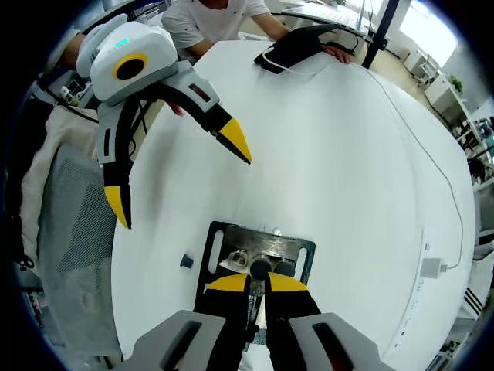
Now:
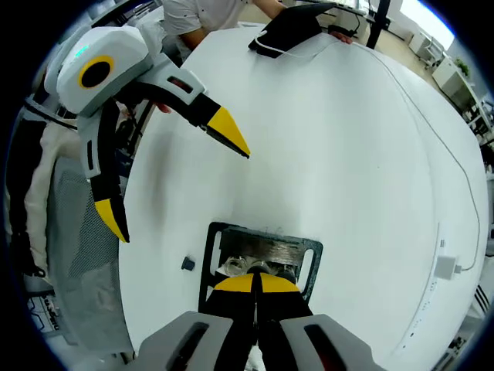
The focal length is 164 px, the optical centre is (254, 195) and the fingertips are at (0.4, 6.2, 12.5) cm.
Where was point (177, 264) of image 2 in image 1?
[175, 261]
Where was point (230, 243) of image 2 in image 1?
[234, 238]
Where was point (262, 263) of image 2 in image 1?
[262, 258]
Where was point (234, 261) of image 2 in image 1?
[239, 254]
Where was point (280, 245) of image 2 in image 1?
[280, 240]
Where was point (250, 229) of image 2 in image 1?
[249, 228]
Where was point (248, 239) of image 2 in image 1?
[250, 235]
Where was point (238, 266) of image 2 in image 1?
[238, 261]
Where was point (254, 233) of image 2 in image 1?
[255, 230]
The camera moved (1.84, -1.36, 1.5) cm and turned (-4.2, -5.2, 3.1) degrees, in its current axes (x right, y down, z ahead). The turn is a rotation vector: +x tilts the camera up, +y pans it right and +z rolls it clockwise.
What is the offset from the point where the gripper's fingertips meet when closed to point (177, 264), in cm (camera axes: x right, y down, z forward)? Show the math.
Same point in image 1: (175, 261)
Lens distortion: significant, but it mostly cancels in the depth
Without the rotation = (175, 261) rotated by (4.2, 5.2, -3.1) degrees = (197, 249)
Parallax in x = 197 - 177 = 20 px
Pixels from centre = 197 - 254 = -57 px
Depth = (focal length * move right - pixels from centre * move ahead) / parallax = (164 * 1.84 - (-57) * 1.5) / 20 = (301.76 - (-85.5)) / 20 = 387.26 / 20 = 19.4 cm
Right of the camera ~ -10.6 cm
Down from the camera ~ 9.5 cm
Offset = (right, down, depth) - fingertips = (-10.6, 9.5, 19.4) - (0.4, 6.2, 12.5) = (-11.0, 3.3, 6.9) cm
Between the fingers? no
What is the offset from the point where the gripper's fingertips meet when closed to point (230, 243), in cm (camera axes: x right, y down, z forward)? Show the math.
Same point in image 1: (234, 238)
Lens distortion: small
Without the rotation = (234, 238) rotated by (4.2, 5.2, -3.1) degrees = (251, 226)
Parallax in x = 251 - 230 = 21 px
Pixels from centre = 251 - 254 = -3 px
Depth = (focal length * move right - pixels from centre * move ahead) / parallax = (164 * 1.84 - (-3) * 1.5) / 21 = (301.76 - (-4.5)) / 21 = 306.26 / 21 = 14.6 cm
Right of the camera = (x - centre x) * depth / focal length = (230 - 254) * 14.6 / 164 = -2.1 cm
Down from the camera = (y - centre y) * depth / focal length = (243 - 195) * 14.6 / 164 = 4.3 cm
Offset = (right, down, depth) - fingertips = (-2.1, 4.3, 14.6) - (0.4, 6.2, 12.5) = (-2.5, -1.9, 2.1) cm
Between the fingers? no
